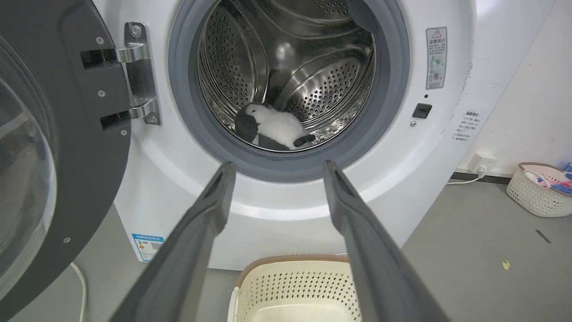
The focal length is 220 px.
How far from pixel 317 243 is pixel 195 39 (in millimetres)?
430

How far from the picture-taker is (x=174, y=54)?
0.287 metres

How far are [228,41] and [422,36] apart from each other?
0.521 meters

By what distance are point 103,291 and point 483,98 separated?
2.695 feet

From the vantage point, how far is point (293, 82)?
26.95 inches

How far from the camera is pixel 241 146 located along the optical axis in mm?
440

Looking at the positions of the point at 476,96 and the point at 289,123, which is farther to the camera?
the point at 289,123

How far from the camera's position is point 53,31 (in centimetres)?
19.0

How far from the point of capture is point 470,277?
62.0 cm

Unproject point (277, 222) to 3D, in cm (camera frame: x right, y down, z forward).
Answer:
(-0.8, 13.1, 43.0)

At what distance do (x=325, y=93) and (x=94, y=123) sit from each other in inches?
23.84

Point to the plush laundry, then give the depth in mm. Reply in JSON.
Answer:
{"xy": [279, 129], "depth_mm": 521}

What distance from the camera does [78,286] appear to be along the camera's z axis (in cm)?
48.1

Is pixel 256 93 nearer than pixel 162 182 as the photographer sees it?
No

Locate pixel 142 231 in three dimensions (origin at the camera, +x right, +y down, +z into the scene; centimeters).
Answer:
(-29.4, 16.1, 45.7)

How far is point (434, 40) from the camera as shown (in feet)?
0.891

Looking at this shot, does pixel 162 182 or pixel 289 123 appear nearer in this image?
pixel 162 182

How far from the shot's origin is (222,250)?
19.17 inches
